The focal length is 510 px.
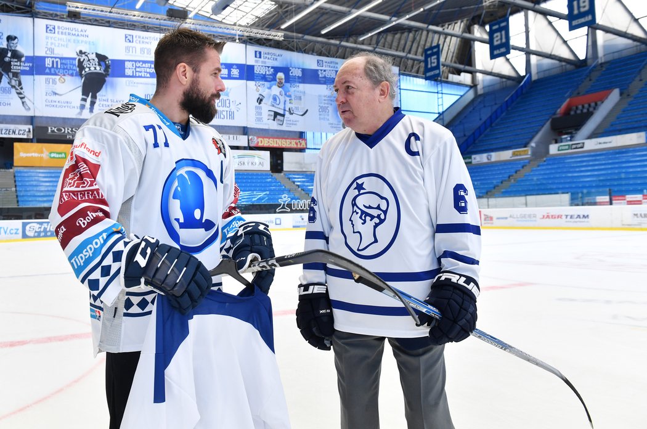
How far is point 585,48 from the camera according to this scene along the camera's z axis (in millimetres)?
23000

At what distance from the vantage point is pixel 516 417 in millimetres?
1919

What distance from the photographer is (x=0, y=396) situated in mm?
2201

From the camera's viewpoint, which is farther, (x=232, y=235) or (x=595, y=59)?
(x=595, y=59)

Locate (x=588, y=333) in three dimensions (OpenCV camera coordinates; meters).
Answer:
(1.58, 0.71, 3.03)

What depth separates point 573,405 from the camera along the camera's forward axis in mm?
2059

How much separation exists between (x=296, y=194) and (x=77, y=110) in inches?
303

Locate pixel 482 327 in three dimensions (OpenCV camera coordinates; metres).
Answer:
(1.01, 0.72, 3.21)

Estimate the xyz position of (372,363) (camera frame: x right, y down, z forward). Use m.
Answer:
(0.14, 0.43, 1.46)

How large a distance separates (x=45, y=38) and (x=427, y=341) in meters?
17.8

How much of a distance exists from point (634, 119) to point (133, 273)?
21.2 metres

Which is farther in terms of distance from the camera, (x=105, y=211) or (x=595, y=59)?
(x=595, y=59)

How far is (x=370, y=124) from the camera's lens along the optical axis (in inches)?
59.6

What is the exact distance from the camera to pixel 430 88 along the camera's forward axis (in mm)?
25250

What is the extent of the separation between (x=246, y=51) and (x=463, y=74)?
13633 mm

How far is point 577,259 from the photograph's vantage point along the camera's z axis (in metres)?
6.45

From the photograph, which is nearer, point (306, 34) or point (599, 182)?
point (599, 182)

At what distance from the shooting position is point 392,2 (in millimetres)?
16750

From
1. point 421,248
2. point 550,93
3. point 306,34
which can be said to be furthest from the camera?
point 550,93

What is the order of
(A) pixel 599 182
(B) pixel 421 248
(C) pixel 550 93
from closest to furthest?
(B) pixel 421 248
(A) pixel 599 182
(C) pixel 550 93

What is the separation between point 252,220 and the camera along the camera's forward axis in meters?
1.55

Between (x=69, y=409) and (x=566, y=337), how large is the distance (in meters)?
2.61

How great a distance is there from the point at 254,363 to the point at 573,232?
1124 centimetres
